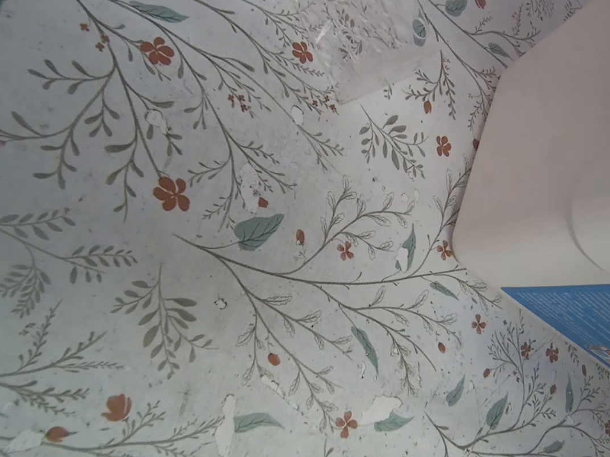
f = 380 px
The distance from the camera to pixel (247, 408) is 21.2cm.
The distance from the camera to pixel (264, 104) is 25.1cm.
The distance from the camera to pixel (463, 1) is 34.5cm.
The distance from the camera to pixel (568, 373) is 31.9cm.
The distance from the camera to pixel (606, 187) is 17.3cm.
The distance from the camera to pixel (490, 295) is 29.8cm.
